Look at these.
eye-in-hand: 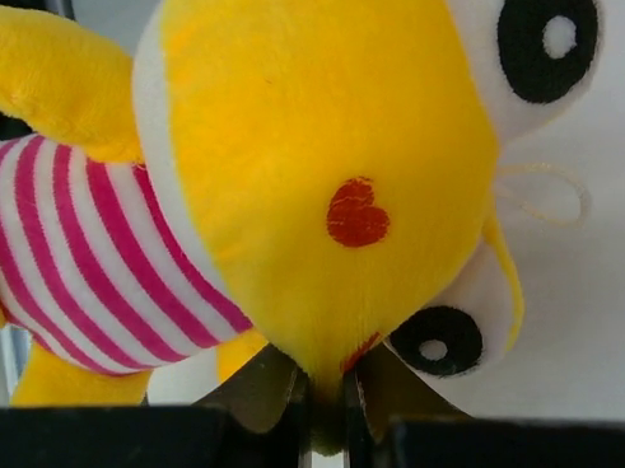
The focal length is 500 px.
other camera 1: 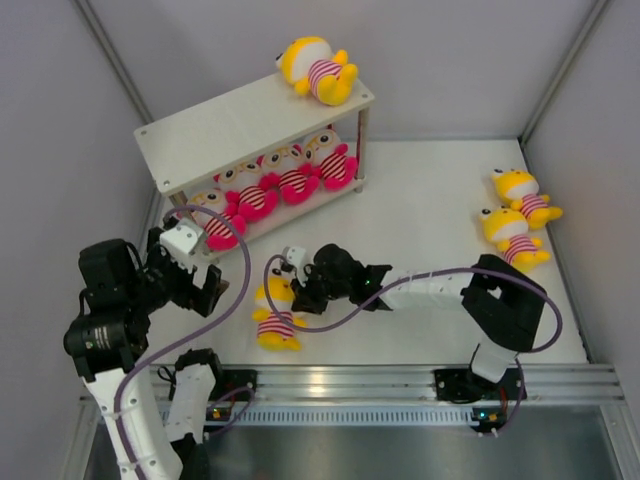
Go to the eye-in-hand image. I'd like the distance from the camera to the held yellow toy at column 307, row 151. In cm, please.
8.7cm
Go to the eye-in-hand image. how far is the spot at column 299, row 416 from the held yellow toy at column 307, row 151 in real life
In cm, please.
4.3cm
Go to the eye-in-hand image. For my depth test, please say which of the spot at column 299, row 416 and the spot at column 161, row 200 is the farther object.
the spot at column 161, row 200
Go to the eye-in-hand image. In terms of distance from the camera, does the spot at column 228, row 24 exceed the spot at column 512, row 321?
no
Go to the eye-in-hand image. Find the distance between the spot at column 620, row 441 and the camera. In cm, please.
3.2cm
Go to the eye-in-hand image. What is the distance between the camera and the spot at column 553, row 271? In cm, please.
19.1cm
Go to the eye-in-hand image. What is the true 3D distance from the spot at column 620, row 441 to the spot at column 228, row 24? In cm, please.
8.9cm
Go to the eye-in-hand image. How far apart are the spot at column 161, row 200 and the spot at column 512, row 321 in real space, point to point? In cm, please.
9.3cm
